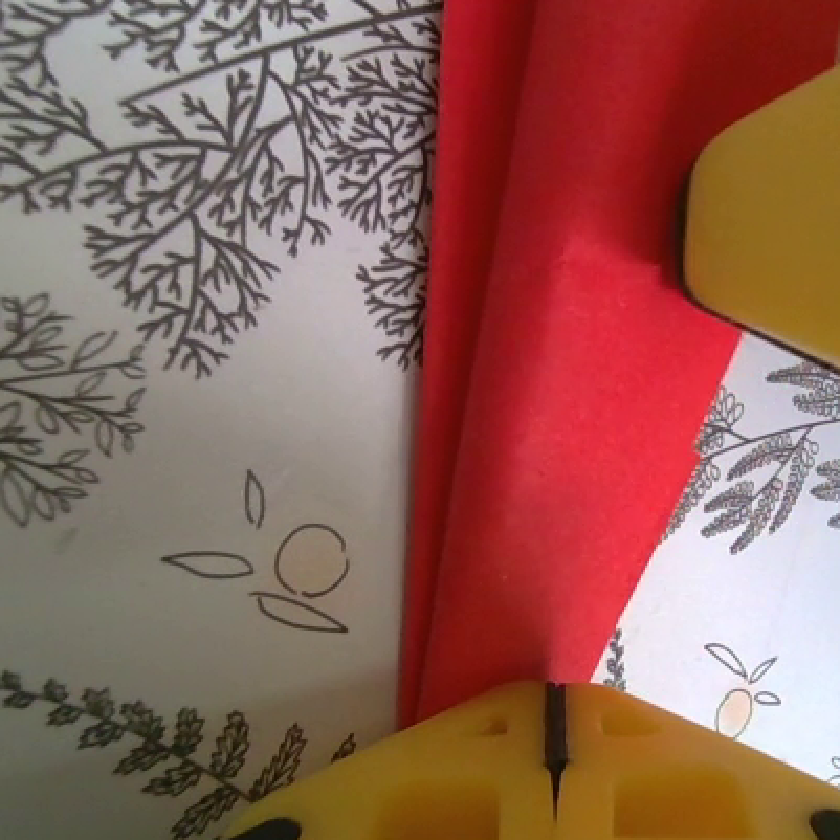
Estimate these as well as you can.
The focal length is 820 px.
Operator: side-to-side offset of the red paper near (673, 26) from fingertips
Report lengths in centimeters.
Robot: right 1.2
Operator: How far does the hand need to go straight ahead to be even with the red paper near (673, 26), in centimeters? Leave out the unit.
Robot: 2.6
